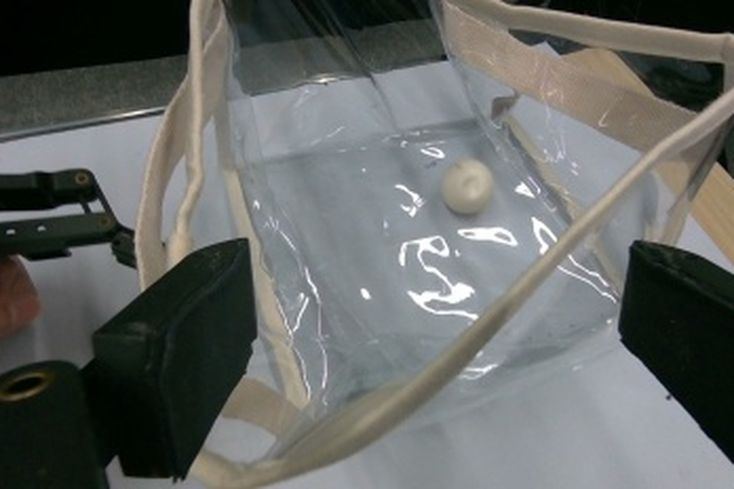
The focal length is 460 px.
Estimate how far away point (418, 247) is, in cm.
33.2
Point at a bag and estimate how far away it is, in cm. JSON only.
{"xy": [418, 300], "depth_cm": 31.1}
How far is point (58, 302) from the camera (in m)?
0.283
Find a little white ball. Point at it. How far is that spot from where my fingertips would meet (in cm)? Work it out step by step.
Where the fingertips would meet: pixel (436, 262), depth ≈ 11.2 cm
Little white ball: pixel (467, 184), depth ≈ 35.9 cm
Ahead = object depth − fingertip depth = 35.9 − 11.2 = 24.7 cm
Right of the fingertips ≈ 4.4 cm
Down from the fingertips ≈ -4.6 cm
Straight-line distance = √(ahead² + right² + down²) = √(24.7² + 4.4² + (-4.6)²) = 25.5 cm
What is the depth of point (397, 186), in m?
0.359
